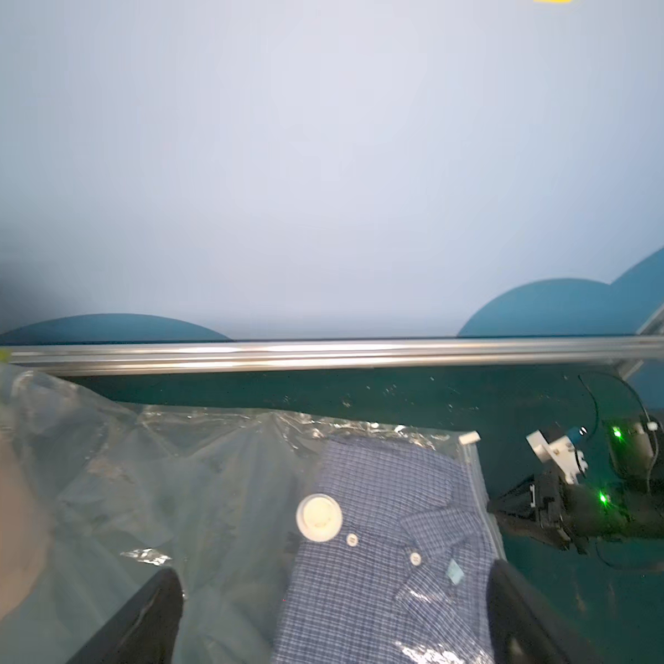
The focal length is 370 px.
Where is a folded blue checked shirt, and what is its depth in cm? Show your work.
Position in the image: (383, 546)
Edges: (299, 550), (496, 556)
Size in pixels = sqrt((496 - 299)^2 + (556 - 550)^2) = 197 px
Real size ≈ 23.4 cm
Depth = focal length * real size / size in pixels = 370 * 23.4 / 197 = 43.9 cm
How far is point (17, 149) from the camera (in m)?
0.361
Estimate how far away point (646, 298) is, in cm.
63.8
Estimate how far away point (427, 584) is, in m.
0.413
